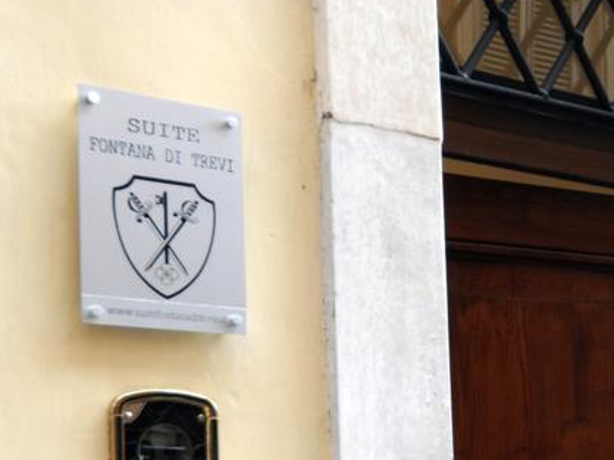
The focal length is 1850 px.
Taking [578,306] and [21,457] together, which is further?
[578,306]

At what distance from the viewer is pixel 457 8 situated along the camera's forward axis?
371 centimetres

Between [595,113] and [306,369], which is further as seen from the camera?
[595,113]

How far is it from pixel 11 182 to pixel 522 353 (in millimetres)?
1483

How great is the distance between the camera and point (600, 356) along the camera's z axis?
13.1 ft

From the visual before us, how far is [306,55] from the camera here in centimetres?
308

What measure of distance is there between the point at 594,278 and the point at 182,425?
4.81 ft

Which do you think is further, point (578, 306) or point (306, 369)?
point (578, 306)

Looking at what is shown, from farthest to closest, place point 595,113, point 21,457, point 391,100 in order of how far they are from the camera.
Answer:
point 595,113 > point 391,100 > point 21,457

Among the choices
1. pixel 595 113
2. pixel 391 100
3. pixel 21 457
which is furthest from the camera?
pixel 595 113

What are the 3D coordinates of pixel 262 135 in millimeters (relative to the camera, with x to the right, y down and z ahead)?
(-73, -153, 2995)

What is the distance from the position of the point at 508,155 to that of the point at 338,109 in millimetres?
772

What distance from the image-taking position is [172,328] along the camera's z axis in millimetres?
2797

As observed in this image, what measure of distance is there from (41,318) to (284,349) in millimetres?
466

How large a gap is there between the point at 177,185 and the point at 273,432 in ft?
1.39

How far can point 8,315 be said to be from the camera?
8.61ft

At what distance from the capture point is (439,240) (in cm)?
318

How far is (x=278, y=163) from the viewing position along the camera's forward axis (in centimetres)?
301

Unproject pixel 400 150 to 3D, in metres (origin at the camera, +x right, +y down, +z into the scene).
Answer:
(0.16, -0.14, 3.15)

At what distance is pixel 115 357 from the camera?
2747 millimetres

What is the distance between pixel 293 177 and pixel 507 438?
981 mm

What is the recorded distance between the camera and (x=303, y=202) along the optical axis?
303 cm

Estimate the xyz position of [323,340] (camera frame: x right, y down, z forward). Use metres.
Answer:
(0.03, 0.18, 3.02)
